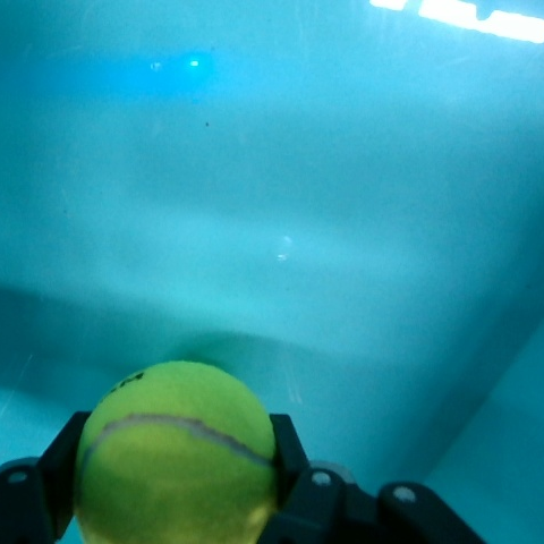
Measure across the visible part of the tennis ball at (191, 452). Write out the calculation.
True size ~ 5.7 cm
Opposite edges: (77, 452), (273, 452)
Size in the image = 273 - 77 = 196 px
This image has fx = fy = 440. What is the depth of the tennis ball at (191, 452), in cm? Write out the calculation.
Depth = focal length * true size / size in the image = 440 * 5.7 / 196 = 12.8 cm
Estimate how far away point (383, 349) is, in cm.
17.4
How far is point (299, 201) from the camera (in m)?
0.14
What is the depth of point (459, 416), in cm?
19.0
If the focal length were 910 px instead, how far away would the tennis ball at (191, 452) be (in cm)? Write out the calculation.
Depth = focal length * true size / size in the image = 910 * 5.7 / 196 = 26.5 cm
